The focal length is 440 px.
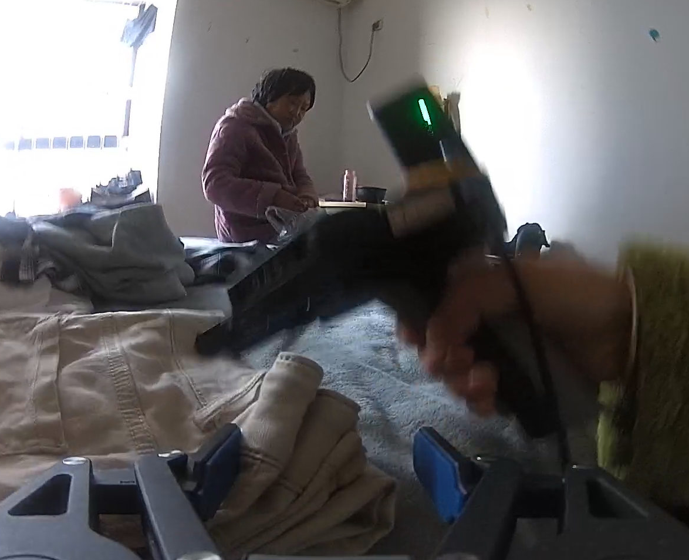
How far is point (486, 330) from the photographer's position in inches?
7.56

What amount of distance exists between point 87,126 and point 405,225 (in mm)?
2672

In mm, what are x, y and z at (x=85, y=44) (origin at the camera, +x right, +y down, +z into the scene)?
(-1508, -1472, 2004)

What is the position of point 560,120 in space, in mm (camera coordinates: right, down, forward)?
(983, -756, 1743)

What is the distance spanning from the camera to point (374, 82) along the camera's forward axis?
2.593 metres

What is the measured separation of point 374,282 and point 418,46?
2.582 metres

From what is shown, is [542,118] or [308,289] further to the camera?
[542,118]

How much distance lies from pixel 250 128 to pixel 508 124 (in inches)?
49.60

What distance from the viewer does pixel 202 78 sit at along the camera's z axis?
2214 mm

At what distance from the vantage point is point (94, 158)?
87.84 inches

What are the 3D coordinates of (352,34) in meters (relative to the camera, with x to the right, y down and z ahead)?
(0.064, -1.695, 2.677)

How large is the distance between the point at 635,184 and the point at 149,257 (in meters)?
1.810

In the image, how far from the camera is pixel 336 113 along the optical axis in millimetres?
2801

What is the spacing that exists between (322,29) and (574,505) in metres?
3.107

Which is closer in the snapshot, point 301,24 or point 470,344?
point 470,344

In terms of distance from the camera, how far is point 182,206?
2293 mm

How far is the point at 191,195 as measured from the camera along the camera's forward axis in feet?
7.571

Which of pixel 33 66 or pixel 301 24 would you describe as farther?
pixel 301 24

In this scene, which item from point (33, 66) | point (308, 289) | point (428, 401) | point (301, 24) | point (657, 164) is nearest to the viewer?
point (308, 289)

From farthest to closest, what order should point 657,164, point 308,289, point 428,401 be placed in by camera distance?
point 657,164
point 428,401
point 308,289

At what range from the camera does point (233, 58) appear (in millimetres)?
2299

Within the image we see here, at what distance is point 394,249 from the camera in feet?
0.583

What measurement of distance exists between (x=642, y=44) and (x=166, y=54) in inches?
92.13
